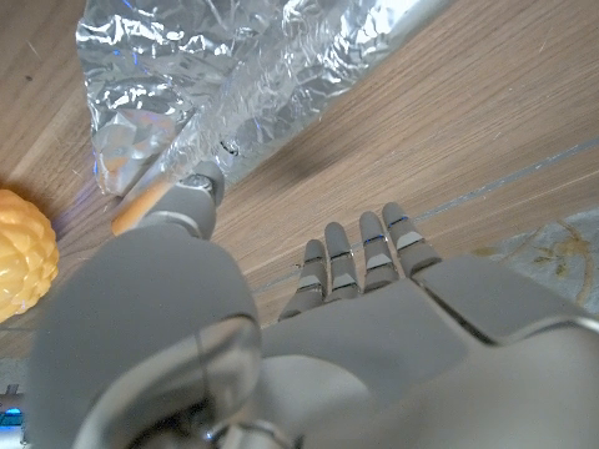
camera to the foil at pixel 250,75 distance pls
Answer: 14.2cm
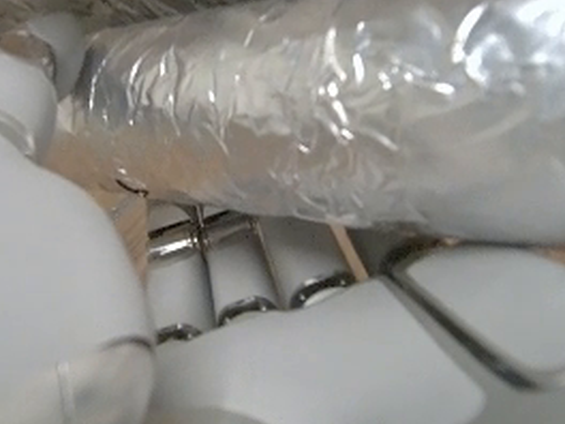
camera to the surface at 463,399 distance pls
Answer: 5.9cm
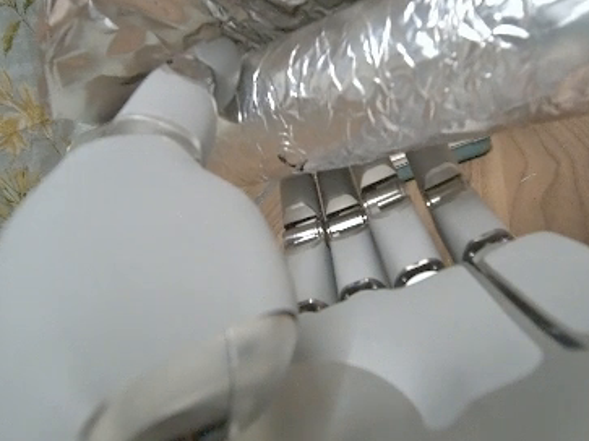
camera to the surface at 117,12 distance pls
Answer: 9.1cm
